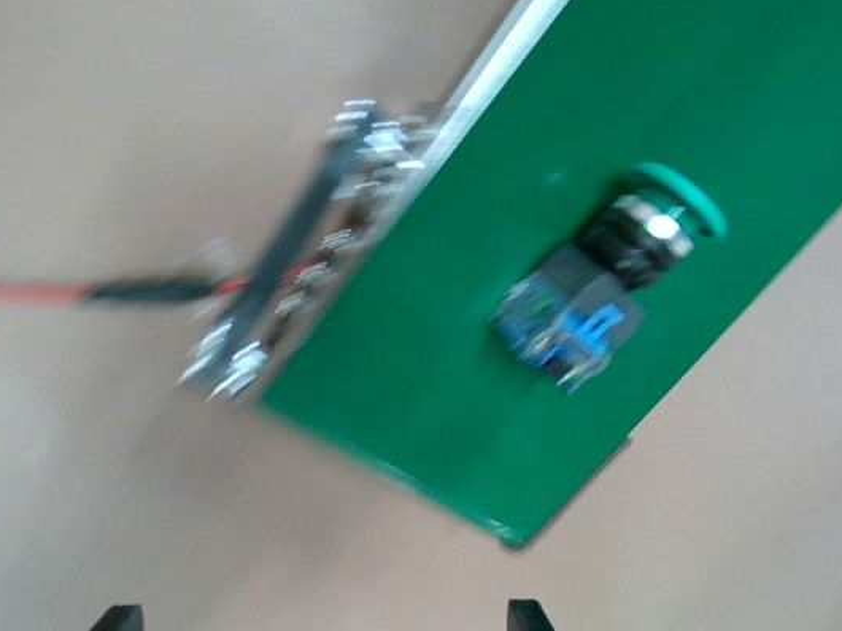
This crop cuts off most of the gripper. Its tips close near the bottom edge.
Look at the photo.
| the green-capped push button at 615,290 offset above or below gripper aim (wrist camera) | Up: 3.6in. |
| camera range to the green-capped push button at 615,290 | 9.1in. |
